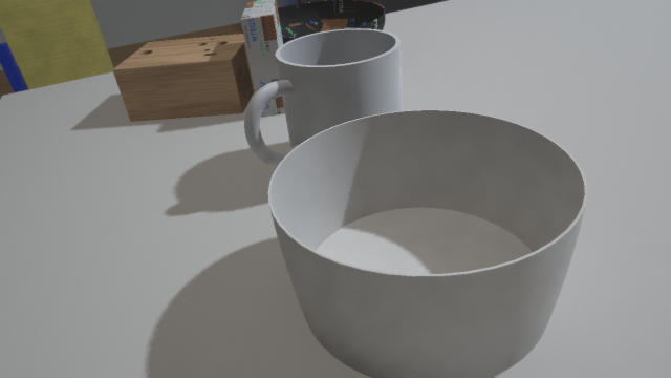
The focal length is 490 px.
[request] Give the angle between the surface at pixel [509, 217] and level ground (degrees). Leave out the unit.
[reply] 83
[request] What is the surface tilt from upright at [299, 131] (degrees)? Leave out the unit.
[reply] 0
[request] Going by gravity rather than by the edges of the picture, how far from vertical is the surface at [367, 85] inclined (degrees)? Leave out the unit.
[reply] 0
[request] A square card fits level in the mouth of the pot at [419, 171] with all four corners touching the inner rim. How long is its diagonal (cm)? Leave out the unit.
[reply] 13
